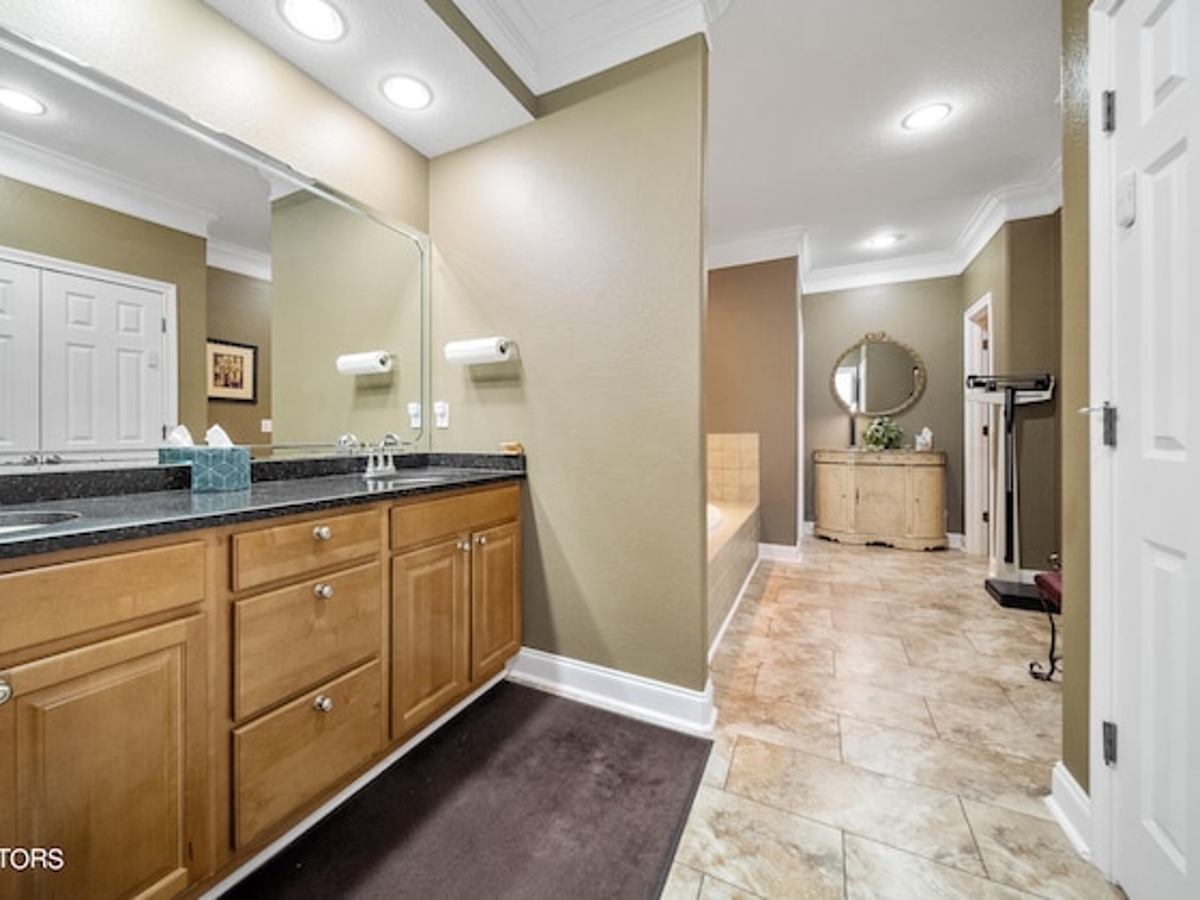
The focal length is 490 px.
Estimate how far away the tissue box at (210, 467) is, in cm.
146.8
